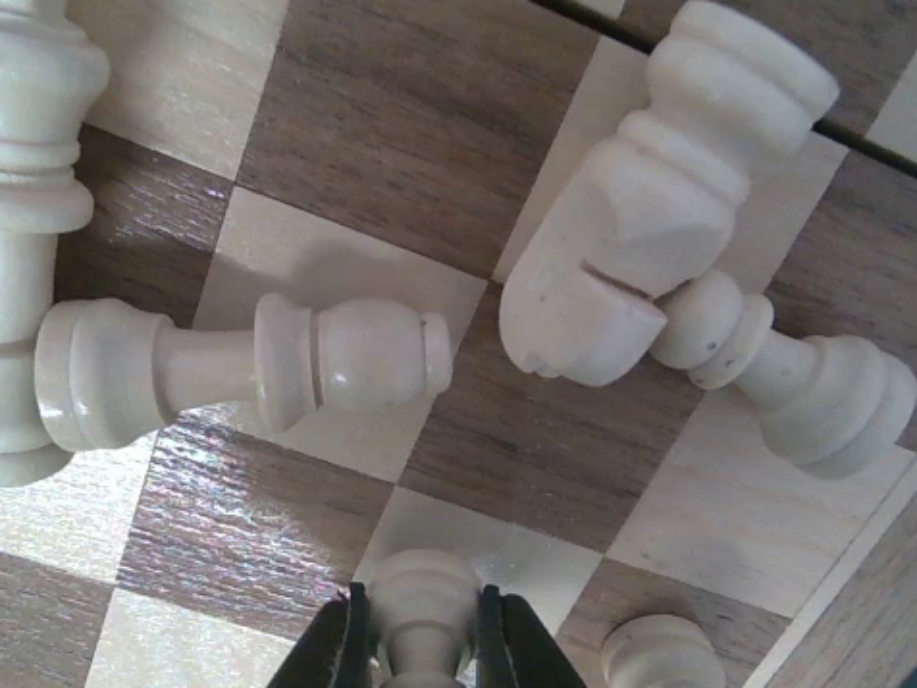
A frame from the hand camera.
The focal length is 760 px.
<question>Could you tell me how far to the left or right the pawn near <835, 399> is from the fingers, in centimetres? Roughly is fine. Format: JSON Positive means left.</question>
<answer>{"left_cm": -4}</answer>
